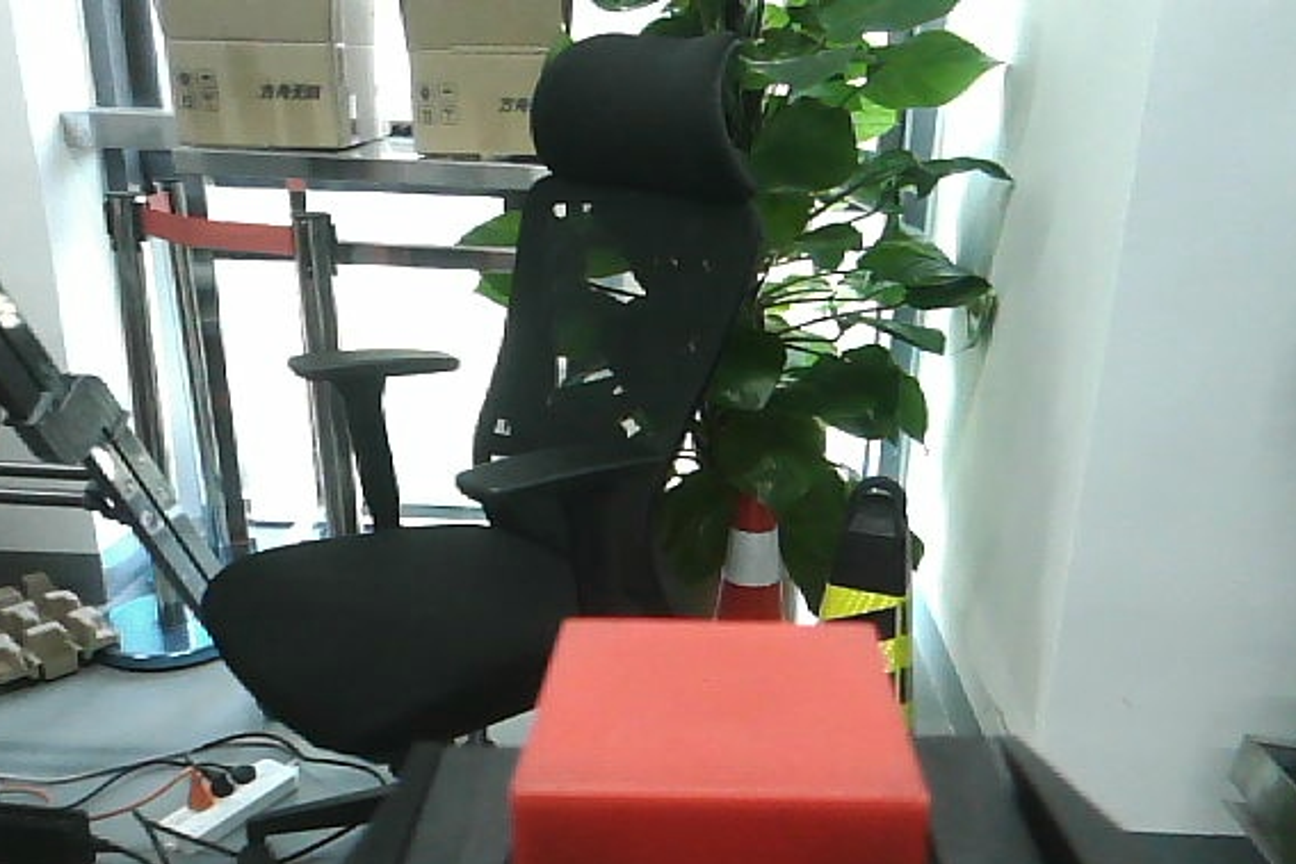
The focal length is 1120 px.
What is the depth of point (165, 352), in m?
2.363
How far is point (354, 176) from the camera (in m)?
1.872
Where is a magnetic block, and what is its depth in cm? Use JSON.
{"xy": [719, 792], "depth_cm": 8.0}
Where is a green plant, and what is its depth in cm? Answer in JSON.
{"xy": [831, 69], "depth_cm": 148.2}
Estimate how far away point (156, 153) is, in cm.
237.6
